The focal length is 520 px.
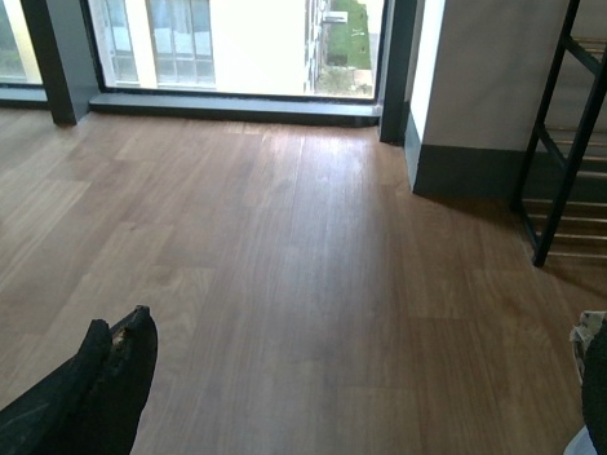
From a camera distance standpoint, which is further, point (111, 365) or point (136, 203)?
point (136, 203)

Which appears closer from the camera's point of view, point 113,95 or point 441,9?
point 441,9

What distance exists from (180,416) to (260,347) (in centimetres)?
14.6

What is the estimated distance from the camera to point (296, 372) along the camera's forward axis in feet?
2.322

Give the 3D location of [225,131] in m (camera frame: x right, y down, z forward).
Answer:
(-0.208, -0.258, 1.381)

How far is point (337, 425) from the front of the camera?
0.644 m

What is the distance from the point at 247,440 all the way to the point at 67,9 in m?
1.177

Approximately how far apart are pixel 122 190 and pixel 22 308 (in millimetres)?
362

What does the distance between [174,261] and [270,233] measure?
18.4cm

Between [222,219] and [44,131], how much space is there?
2.159 ft

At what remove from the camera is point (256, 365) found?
718 mm

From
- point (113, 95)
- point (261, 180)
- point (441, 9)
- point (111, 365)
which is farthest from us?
point (113, 95)

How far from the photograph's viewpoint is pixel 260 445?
62.4 centimetres

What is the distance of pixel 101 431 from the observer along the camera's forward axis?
7.9cm

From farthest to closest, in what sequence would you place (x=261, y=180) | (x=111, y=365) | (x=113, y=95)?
(x=113, y=95) → (x=261, y=180) → (x=111, y=365)

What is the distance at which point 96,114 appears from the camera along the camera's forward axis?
145.8cm

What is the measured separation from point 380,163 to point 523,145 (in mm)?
348

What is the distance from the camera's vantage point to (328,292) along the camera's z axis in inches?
32.95

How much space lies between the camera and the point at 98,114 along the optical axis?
1.458 metres

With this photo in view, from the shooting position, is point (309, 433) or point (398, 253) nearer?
point (309, 433)

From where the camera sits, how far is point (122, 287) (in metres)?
0.844

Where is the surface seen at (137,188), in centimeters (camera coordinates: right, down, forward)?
(-35.6, -8.5, 111.4)

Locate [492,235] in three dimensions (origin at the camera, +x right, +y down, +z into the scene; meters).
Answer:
(0.363, 0.016, 0.982)
